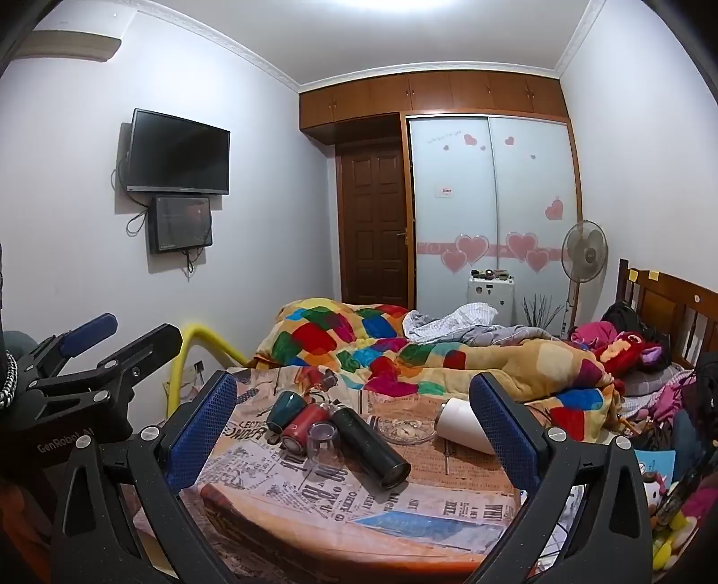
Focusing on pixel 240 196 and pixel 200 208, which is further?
pixel 240 196

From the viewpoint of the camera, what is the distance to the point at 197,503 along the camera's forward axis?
355 millimetres

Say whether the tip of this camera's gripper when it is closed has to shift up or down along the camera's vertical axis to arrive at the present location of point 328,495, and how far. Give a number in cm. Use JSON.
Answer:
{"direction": "down", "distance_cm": 29.4}

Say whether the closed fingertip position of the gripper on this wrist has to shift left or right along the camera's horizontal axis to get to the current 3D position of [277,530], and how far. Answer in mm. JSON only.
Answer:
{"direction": "left", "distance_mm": 113}

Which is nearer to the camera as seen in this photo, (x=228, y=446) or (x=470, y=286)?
(x=228, y=446)

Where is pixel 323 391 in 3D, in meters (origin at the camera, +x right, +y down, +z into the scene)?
(-0.079, 0.273, 0.770)

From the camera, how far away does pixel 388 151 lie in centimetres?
272.4

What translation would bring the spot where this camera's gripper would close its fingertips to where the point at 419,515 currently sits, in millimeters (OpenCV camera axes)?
(105, 299, 191)

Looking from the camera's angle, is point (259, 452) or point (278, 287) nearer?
point (259, 452)

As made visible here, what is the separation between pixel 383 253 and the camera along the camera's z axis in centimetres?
302.2

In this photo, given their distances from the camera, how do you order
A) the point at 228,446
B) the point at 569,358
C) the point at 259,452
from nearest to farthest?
1. the point at 259,452
2. the point at 228,446
3. the point at 569,358

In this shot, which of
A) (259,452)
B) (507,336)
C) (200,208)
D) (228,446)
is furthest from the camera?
(200,208)

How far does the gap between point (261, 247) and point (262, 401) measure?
1.449 meters

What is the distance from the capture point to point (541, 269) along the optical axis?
1.898 meters

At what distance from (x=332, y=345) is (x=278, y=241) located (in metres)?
1.436

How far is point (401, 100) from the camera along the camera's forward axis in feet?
6.446

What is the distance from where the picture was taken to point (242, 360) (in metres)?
1.673

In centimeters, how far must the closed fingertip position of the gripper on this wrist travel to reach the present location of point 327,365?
83.8

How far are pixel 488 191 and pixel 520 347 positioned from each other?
1.677m

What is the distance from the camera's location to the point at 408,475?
394mm

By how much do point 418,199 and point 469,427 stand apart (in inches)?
82.21

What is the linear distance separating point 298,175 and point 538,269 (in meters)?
2.311

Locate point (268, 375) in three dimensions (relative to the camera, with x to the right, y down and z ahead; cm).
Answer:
(-30.0, 28.8, 95.9)

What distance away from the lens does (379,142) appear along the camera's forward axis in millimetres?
2736

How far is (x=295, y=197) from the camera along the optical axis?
2.416 m

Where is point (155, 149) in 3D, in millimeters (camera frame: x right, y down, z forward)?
(-963, -729, 970)

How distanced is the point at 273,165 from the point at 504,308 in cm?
212.1
